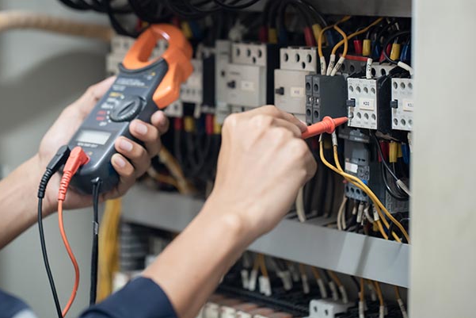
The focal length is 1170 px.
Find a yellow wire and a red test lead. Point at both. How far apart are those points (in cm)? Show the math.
Yellow wire: at (364, 189), depth ≈ 141.2 cm
Red test lead: at (323, 126), depth ≈ 133.4 cm
Offset in the image plane ≈ 9.5 cm
Depth offset = 141.2 − 133.4 = 7.8 cm
Distance = √(offset in the image plane² + depth offset²) = √(9.5² + 7.8²) = 12.3 cm
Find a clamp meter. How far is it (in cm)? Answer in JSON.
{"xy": [131, 101], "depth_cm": 149.6}
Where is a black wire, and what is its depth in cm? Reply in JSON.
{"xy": [94, 244], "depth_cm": 142.0}
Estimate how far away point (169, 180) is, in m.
1.795
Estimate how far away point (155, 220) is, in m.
1.774
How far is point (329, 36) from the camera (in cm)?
148.7
